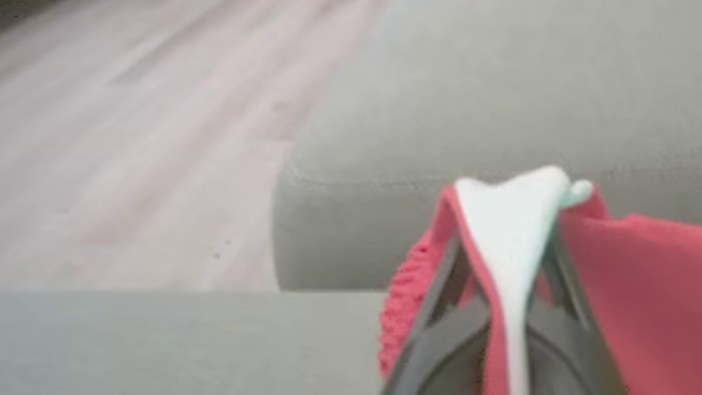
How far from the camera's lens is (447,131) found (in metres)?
0.52

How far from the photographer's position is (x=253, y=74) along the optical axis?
5.471 ft

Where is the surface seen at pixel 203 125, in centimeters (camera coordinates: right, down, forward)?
(-30.0, -15.4, 148.2)

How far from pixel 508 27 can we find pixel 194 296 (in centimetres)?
37.3

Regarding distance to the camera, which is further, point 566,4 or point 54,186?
point 54,186

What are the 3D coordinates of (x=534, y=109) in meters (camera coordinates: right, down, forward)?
(0.142, -0.069, 0.498)

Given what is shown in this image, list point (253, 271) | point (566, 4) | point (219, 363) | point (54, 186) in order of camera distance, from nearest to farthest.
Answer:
point (219, 363) < point (566, 4) < point (253, 271) < point (54, 186)

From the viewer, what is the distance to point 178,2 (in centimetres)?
236.5

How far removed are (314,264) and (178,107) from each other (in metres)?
1.13

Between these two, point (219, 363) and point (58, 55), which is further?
point (58, 55)

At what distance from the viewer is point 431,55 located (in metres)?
0.60

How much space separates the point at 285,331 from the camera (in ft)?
1.17

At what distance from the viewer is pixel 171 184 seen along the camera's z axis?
51.43 inches

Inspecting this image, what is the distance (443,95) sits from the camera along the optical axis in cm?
54.8

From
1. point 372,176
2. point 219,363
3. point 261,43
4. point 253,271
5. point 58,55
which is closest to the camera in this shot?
point 219,363

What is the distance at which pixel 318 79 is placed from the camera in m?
1.54

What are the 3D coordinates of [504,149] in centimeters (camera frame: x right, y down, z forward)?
(11.5, -3.6, 48.6)

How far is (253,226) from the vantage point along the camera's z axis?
1.12 meters

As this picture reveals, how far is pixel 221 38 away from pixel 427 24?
1.35 metres

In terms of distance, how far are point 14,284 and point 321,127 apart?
31.35 inches

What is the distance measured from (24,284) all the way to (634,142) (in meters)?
1.02

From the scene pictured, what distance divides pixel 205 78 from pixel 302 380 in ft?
4.85

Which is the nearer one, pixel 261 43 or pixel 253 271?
pixel 253 271
